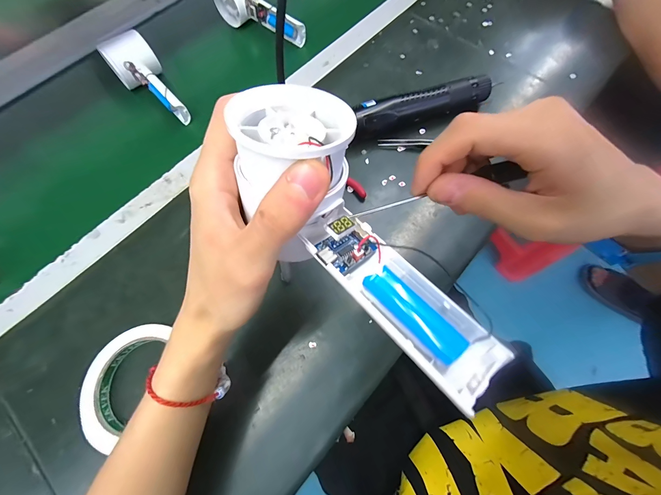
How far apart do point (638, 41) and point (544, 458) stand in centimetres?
57.1

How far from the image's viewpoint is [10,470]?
24.0 centimetres

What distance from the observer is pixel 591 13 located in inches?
17.92

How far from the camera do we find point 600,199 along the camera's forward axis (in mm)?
139

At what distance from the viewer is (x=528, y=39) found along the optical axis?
422mm

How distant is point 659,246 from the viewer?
0.191 meters

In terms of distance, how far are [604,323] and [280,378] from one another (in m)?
0.393

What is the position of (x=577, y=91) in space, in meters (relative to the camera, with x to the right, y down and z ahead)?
(0.348, -0.220, 0.396)

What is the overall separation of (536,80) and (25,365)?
0.701 metres

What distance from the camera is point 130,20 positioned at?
1.544ft

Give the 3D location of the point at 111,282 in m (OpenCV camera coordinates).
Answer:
(-0.233, 0.037, 0.299)

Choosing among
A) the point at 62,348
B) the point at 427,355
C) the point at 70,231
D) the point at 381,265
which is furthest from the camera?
the point at 70,231

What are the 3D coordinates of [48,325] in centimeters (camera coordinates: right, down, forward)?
(-28.0, 7.7, 27.8)

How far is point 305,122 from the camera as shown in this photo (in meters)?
0.142

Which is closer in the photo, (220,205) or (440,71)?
(220,205)

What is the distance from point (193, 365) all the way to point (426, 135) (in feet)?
1.185

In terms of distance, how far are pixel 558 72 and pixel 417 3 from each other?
0.785 ft

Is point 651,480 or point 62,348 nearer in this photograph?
point 651,480

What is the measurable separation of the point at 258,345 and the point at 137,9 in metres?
0.600

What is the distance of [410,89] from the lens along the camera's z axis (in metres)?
0.399

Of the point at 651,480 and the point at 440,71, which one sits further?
the point at 440,71

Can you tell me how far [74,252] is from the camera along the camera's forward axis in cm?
31.5

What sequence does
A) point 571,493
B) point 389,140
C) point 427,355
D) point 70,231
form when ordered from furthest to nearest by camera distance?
1. point 70,231
2. point 389,140
3. point 571,493
4. point 427,355
